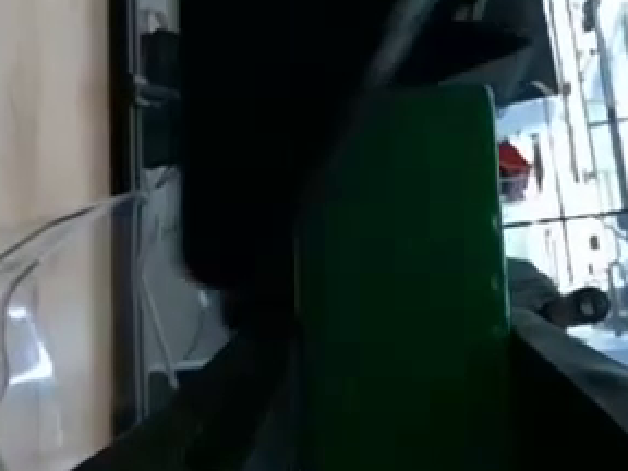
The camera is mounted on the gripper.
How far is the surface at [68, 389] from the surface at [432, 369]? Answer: The distance is about 47.2 centimeters.
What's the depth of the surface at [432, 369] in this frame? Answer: Around 9.0 centimeters.
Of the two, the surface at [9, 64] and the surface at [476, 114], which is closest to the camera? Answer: Pretty sure it's the surface at [476, 114].
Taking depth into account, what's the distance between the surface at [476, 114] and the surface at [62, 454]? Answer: Best guess: 47.7 centimeters.
